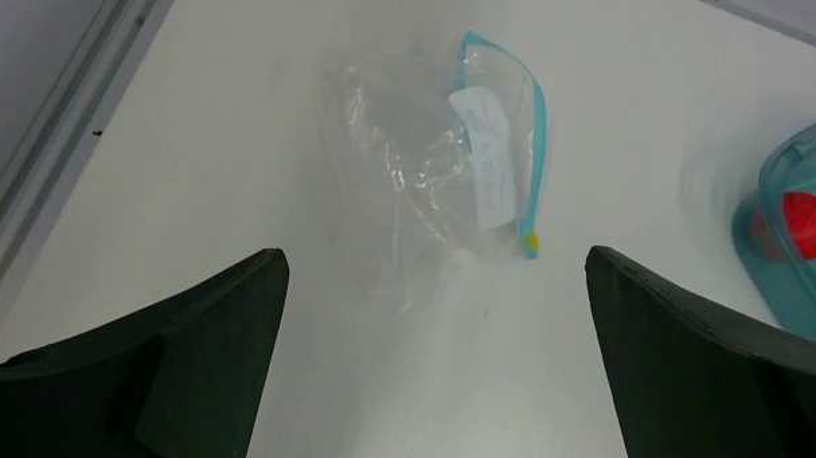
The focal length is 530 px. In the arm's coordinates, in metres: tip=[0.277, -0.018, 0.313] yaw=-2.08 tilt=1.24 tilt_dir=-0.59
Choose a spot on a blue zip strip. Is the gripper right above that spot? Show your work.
Blue zip strip: at (471, 39)
Spot straight below the gripper: (353, 345)
Offset right in the image: about 0.095 m
Offset up in the image: about 0.289 m
Image right, in the arm's axes = (cos(yaw), sin(yaw)) = (cos(-2.08), sin(-2.08)) = (-0.487, -0.873)
Image up, in the arm's axes = (-sin(yaw), cos(yaw)) = (0.873, -0.487)
Move = offset right * image right + offset up * image up = 0.095 * (-0.487, -0.873) + 0.289 * (0.873, -0.487) = (0.206, -0.224) m
Goal = tip + move = (0.277, -0.018) + (0.206, -0.224) = (0.483, -0.242) m
Length of the move = sqrt(0.206^2 + (-0.224)^2) = 0.304 m
Lined up (within 0.02 m)? 0.304 >= 0.02, so no
